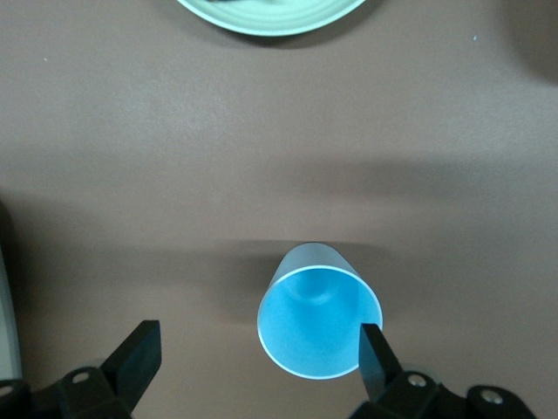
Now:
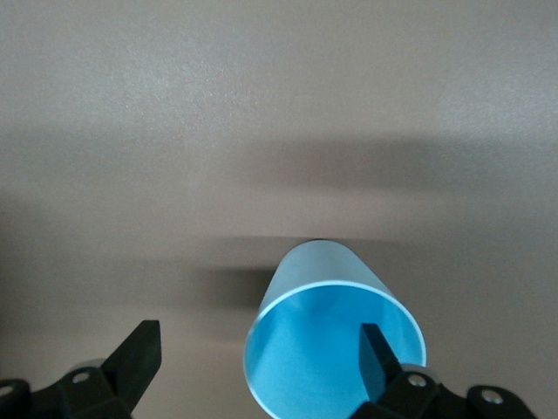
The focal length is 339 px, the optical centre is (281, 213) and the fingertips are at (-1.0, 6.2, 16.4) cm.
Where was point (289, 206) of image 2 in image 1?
[289, 216]
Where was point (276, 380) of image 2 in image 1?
[279, 341]
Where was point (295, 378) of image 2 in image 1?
[293, 342]
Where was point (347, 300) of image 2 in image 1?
[334, 290]
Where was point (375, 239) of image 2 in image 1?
[357, 242]
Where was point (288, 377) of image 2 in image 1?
[288, 341]
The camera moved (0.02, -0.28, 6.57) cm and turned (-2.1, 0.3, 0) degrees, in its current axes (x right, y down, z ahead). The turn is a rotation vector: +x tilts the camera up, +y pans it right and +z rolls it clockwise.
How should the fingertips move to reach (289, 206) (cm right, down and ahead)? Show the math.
In image 1: (289, 216)
Lens distortion: small
Without the rotation = (289, 216) rotated by (2.1, -0.3, 0) degrees = (287, 204)
Shift in x = 287 - 289 = -2 px, too small to triangulate
Depth by eye ≈ 21.3 cm
Right of the camera = (x - centre x) * depth / focal length = (289 - 281) * 21.3 / 339 = 0.5 cm
Down from the camera = (y - centre y) * depth / focal length = (206 - 213) * 21.3 / 339 = -0.4 cm
Offset = (right, down, depth) - fingertips = (0.5, -0.4, 21.3) - (-1.0, 6.2, 16.4) = (1.5, -6.6, 4.9) cm
Between the fingers? no
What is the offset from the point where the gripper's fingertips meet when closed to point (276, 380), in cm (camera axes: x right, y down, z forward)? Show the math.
In image 1: (279, 341)
Lens distortion: small
Without the rotation = (279, 341) rotated by (2.1, -0.3, 0) degrees = (277, 327)
Shift in y = 327 - 380 = -53 px
Pixels from centre = 327 - 213 = 114 px
Depth = (focal length * move down - pixels from centre * move ahead) / shift = (339 * (-0.28) - 114 * 6.57) / (-53) = (-94.92 - 748.98) / (-53) = -843.9 / (-53) = 15.9 cm
Right of the camera = (x - centre x) * depth / focal length = (276 - 281) * 15.9 / 339 = -0.2 cm
Down from the camera = (y - centre y) * depth / focal length = (380 - 213) * 15.9 / 339 = 7.8 cm
Offset = (right, down, depth) - fingertips = (-0.2, 7.8, 15.9) - (-1.0, 6.2, 16.4) = (0.8, 1.6, -0.5) cm
Between the fingers? maybe
